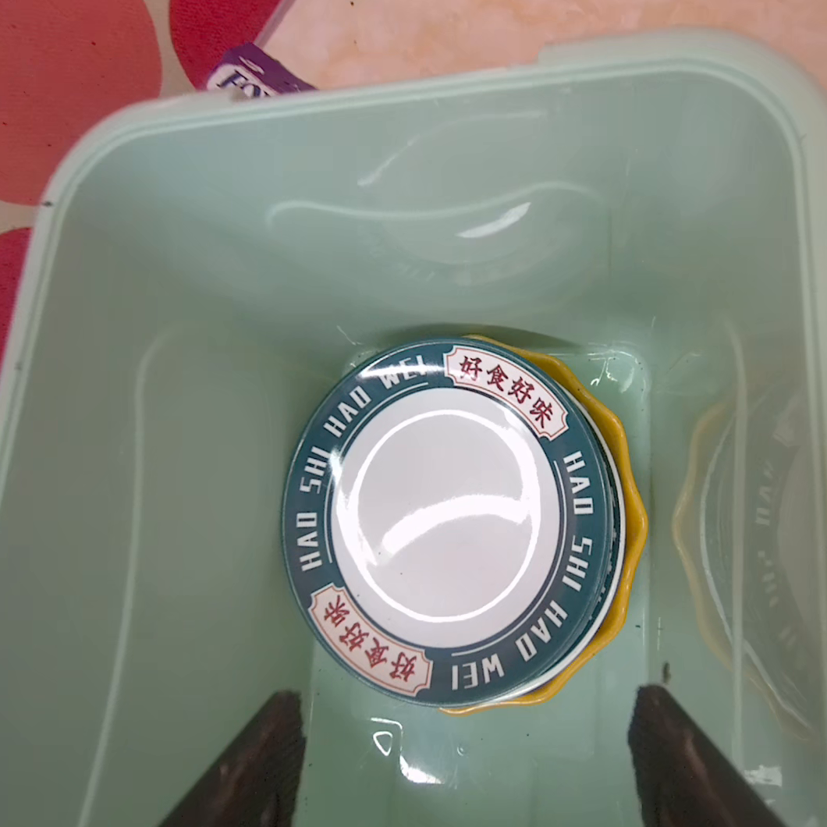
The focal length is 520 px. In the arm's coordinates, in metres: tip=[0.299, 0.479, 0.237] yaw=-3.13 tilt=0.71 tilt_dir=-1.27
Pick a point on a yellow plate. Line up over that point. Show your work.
Yellow plate: pixel (631, 522)
Going straight down, the gripper lands at: (545, 599)
Gap right in the picture ≈ 0.045 m
Gap up in the picture ≈ 0.035 m
Picture right, in the arm's axes = (cos(yaw), sin(yaw)) = (cos(-3.13), sin(-3.13)) = (-1.000, -0.012)
Picture up, in the arm's axes = (-sin(yaw), cos(yaw)) = (0.012, -1.000)
Move = gap right · picture right + gap up · picture up = 0.045 · (-1.000, -0.012) + 0.035 · (0.012, -1.000) = (-0.045, -0.036) m
Goal = tip + move = (0.299, 0.479) + (-0.045, -0.036) = (0.254, 0.443) m
Length of the move = √((-0.045)² + (-0.036)²) = 0.058 m
Lined up before the move (within 0.02 m)? 0.058 ≥ 0.02, so no
